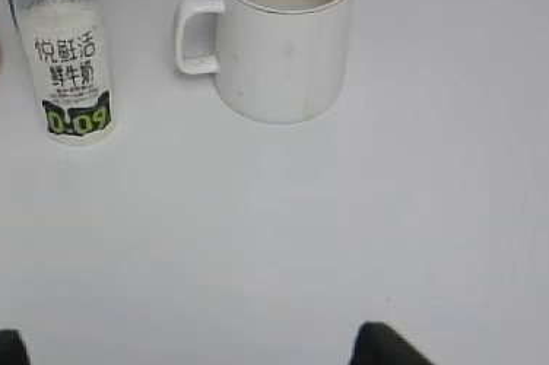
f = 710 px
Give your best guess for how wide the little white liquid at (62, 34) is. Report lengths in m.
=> 0.044 m
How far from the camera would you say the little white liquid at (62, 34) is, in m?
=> 0.401 m
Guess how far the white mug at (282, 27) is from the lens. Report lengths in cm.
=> 42.6 cm
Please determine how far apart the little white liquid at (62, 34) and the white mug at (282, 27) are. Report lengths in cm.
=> 12.9 cm
